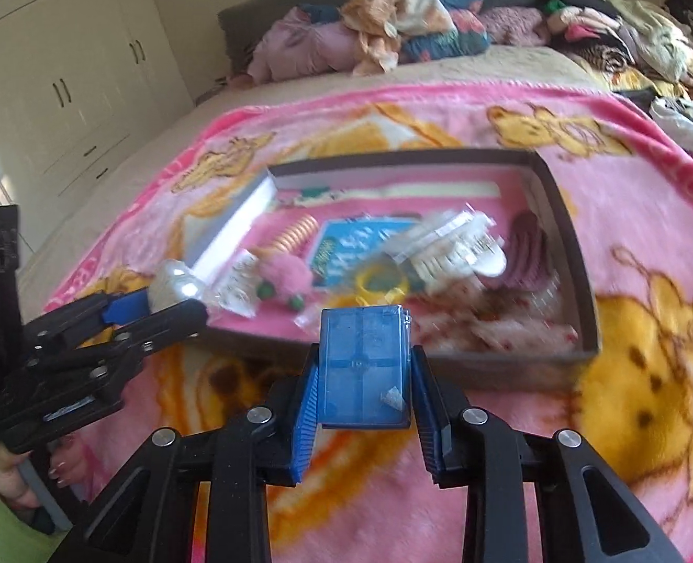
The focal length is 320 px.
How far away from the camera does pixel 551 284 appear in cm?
15.6

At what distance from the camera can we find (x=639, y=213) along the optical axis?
0.21 meters

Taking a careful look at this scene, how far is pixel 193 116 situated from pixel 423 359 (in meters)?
1.65

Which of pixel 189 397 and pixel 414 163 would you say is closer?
pixel 189 397

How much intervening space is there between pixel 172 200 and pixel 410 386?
0.54 meters

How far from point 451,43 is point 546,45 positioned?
0.67m

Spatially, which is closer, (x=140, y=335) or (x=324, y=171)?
(x=140, y=335)

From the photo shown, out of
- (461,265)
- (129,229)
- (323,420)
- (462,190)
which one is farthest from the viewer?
(129,229)

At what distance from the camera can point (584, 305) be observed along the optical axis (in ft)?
0.47

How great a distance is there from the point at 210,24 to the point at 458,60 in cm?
224.4

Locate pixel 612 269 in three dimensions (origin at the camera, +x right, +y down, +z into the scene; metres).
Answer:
(0.200, -0.008, 0.182)

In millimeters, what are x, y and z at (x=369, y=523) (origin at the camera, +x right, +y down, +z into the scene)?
(10, 127, 134)

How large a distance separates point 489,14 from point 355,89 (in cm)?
101.2

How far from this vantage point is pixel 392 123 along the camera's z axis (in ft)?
1.53

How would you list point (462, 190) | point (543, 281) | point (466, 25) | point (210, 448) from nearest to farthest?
point (210, 448)
point (543, 281)
point (462, 190)
point (466, 25)

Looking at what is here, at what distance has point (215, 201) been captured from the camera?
1.390ft

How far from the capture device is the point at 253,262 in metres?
0.27

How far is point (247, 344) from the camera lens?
19.6 cm

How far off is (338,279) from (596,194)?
0.27 metres

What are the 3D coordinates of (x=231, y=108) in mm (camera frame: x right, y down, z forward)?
(-476, -694, 1109)

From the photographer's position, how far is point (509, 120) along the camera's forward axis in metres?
0.40

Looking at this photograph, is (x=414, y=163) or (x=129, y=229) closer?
(x=414, y=163)

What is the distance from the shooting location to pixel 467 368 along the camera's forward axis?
0.14 meters
